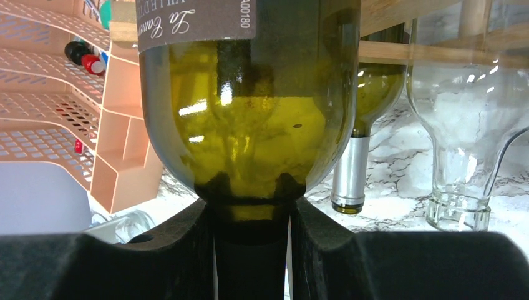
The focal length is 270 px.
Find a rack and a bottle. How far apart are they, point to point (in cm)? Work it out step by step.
Rack: pixel (65, 104), depth ≈ 53.7 cm
Bottle: pixel (248, 62), depth ≈ 7.4 cm
Offset across the image ≈ 40.4 cm
Depth offset = 53.7 - 7.4 = 46.3 cm
Straight-line distance = √(offset across the image² + depth offset²) = √(40.4² + 46.3²) = 61.4 cm
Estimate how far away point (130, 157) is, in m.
0.444
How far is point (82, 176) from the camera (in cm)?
48.7
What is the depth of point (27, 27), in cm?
48.2
